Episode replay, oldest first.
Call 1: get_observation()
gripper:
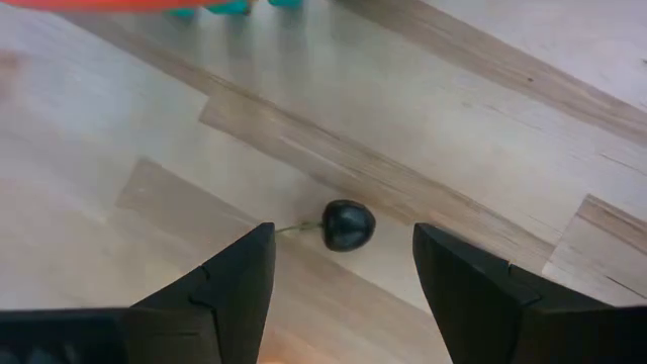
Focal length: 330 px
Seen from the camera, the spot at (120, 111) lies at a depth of 0.17 metres.
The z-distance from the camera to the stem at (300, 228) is 0.17 metres.
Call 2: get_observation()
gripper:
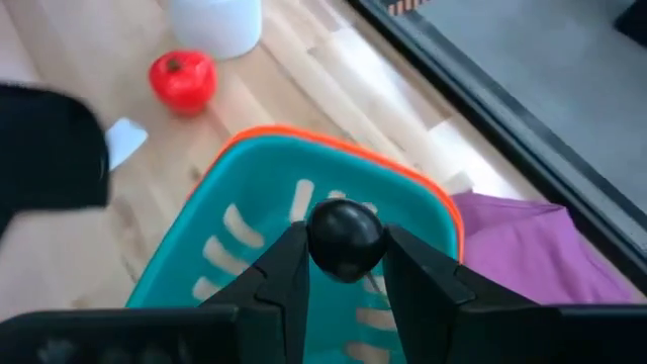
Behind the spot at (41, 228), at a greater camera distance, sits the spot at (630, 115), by 1.42 metres.
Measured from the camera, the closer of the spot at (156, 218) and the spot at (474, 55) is the spot at (156, 218).
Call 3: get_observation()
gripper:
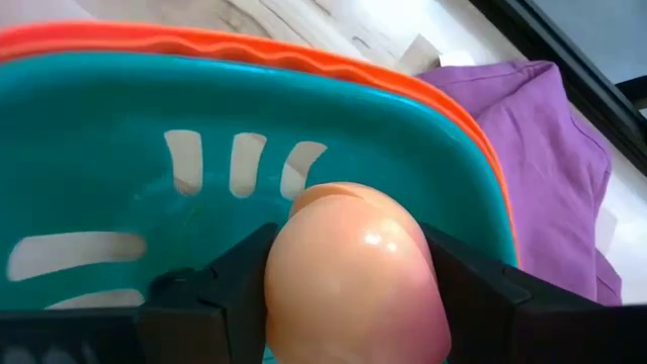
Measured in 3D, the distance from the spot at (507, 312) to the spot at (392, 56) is 0.19 metres.
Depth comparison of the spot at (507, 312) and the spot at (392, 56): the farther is the spot at (392, 56).
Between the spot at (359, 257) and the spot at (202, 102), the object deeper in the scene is the spot at (202, 102).
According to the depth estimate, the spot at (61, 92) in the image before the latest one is 0.30 metres from the camera.
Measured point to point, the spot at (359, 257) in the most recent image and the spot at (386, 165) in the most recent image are 0.07 metres apart.
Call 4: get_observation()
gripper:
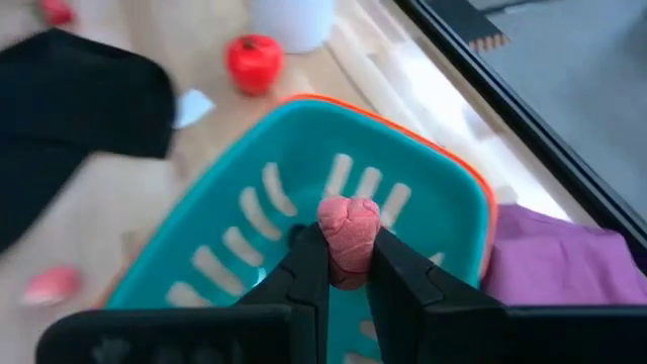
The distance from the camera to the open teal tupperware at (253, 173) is 0.24 metres.
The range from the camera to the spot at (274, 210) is 0.29 metres.
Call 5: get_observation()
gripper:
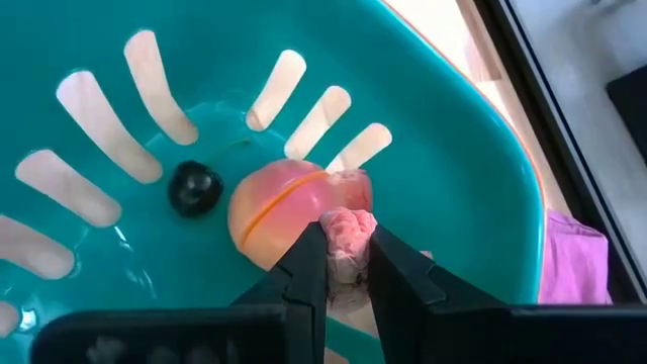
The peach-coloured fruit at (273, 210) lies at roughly 0.12 metres from the camera.
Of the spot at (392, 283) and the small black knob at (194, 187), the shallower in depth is the spot at (392, 283).
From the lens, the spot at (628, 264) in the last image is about 0.25 metres away.
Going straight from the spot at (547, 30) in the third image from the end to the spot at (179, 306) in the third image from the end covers 0.30 metres.
